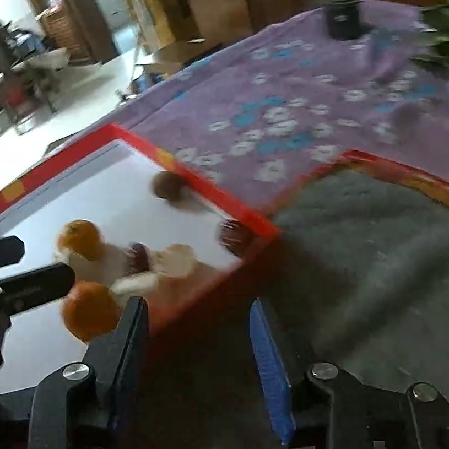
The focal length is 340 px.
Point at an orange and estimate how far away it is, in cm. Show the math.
Position in the image: (79, 236)
Edges: (77, 253), (87, 220)
Apparent span = √((87 − 77)² + (253 − 220)²) = 34 px
Real span ≈ 2.4 cm
Depth = focal length × real span ÷ apparent span = 340 × 2.4 ÷ 34 = 24.0 cm
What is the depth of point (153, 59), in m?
1.492
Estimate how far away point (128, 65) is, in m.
2.985
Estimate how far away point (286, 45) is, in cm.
43.4
